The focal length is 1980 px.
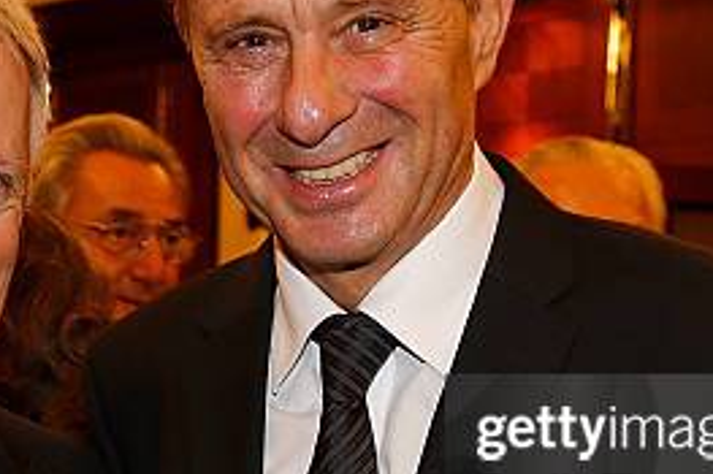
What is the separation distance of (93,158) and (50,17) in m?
5.20

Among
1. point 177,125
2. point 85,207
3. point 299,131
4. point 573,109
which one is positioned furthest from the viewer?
point 177,125

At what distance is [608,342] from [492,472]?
155mm

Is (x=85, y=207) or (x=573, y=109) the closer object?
(x=85, y=207)

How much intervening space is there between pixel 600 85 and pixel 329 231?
4390 millimetres

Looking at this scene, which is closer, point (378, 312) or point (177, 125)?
point (378, 312)

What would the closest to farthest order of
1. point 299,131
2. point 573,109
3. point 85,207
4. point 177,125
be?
1. point 299,131
2. point 85,207
3. point 573,109
4. point 177,125

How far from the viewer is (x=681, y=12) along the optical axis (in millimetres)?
5751

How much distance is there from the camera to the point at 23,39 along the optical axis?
5.28 feet

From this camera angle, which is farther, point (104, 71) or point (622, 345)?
point (104, 71)

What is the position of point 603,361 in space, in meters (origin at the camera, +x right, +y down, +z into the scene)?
(0.21, 0.10, 1.67)

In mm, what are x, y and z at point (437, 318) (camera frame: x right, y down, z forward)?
(69, 70, 1690)

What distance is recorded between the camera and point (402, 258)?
1.71m

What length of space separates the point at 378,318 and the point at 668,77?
13.8ft

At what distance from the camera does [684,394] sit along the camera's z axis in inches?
65.2

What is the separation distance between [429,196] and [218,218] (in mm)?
6192

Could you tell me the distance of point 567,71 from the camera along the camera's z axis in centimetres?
613

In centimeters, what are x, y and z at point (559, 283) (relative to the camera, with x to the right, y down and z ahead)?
(17, 4, 168)

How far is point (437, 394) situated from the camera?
1675 mm

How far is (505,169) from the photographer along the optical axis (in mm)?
1790

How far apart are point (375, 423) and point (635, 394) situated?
22 centimetres

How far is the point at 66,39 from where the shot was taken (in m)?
8.53

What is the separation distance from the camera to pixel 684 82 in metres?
5.70
